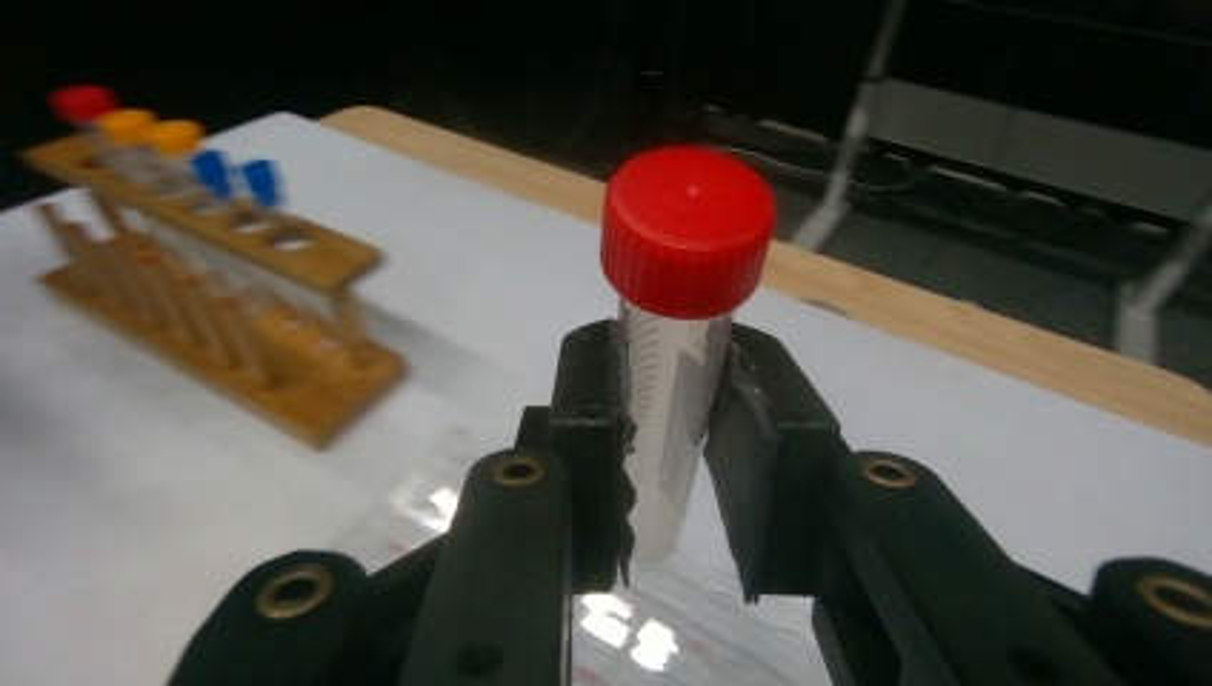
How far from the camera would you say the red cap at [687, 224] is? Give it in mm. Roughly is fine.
59 millimeters

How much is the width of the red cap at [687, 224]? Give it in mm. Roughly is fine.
16 millimeters

